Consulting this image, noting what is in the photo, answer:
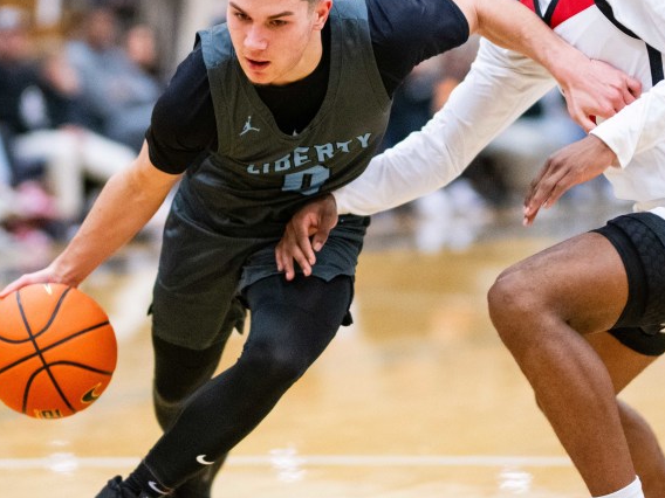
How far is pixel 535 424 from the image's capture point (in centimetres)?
682

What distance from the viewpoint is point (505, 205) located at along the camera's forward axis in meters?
19.0

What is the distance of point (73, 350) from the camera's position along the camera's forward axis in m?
4.34

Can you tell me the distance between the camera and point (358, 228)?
4.53 metres

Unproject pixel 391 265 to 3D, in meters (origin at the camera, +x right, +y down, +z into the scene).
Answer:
(0.44, 0.13, 13.28)

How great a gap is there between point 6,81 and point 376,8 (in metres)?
10.4

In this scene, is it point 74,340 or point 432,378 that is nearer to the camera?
point 74,340

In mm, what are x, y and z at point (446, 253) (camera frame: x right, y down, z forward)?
(917, 33, 14344)

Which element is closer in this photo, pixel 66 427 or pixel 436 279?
pixel 66 427

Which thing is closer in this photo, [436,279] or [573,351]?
[573,351]

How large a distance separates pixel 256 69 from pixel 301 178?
42 centimetres

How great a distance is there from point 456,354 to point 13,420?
2607 mm

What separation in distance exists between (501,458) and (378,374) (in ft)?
6.71

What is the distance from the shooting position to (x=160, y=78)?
17684 mm

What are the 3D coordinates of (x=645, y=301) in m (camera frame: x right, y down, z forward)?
(0.69, 0.11, 3.91)

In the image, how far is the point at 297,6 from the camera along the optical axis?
12.8 ft

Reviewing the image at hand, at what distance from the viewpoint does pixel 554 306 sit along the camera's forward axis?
3.83 metres

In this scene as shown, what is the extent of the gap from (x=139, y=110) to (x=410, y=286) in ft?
15.2

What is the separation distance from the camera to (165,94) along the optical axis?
13.2 feet

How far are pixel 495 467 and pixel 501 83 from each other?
196 centimetres

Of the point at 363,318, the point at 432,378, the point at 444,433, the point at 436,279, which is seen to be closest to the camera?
the point at 444,433

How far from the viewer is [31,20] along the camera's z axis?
18.7 metres

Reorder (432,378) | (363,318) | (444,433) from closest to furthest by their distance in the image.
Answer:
(444,433) → (432,378) → (363,318)
